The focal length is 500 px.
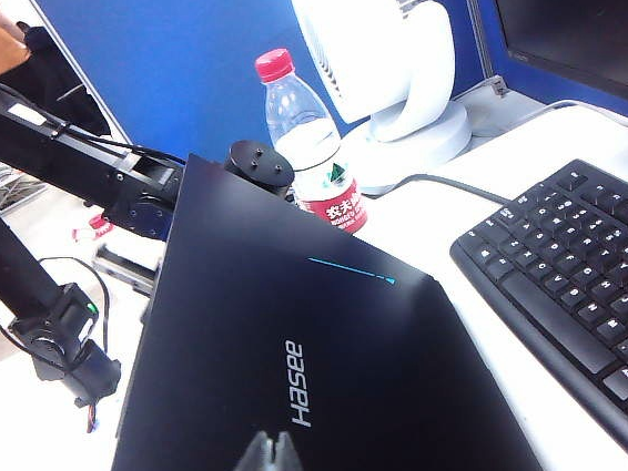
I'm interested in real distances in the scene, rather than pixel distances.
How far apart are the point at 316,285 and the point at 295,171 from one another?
20.8 centimetres

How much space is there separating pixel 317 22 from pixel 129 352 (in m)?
0.478

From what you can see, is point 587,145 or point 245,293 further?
point 587,145

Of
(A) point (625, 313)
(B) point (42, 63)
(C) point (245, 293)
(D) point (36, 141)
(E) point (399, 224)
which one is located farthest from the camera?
(B) point (42, 63)

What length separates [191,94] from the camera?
0.766m

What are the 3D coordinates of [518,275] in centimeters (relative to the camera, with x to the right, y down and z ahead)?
(16.3, 3.2, 40.0)

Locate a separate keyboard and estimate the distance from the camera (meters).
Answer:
(585,301), 0.353 meters

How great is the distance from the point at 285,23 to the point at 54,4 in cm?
30.9

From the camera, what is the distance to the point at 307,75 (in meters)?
0.762

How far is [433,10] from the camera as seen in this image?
1.914ft

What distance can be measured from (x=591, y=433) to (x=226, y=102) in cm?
64.7

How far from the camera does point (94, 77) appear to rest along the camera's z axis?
0.744 meters

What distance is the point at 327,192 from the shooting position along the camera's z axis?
0.486m

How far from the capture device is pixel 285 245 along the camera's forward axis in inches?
12.29

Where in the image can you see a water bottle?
(303, 147)

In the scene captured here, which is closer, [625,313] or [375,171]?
[625,313]

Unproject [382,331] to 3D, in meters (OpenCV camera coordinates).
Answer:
(0.041, 0.058, 0.300)

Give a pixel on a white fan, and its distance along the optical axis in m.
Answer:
(385, 70), 0.630 m

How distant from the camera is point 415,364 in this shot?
295 mm

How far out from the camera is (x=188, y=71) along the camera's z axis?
2.453 ft
